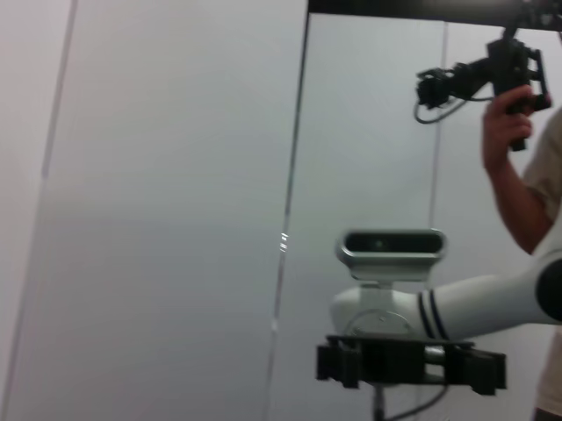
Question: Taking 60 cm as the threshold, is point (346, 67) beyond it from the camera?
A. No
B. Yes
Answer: B

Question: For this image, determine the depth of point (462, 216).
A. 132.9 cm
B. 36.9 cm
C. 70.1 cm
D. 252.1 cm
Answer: A

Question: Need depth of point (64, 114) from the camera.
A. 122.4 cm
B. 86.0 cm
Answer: B

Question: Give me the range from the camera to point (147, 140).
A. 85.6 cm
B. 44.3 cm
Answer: A

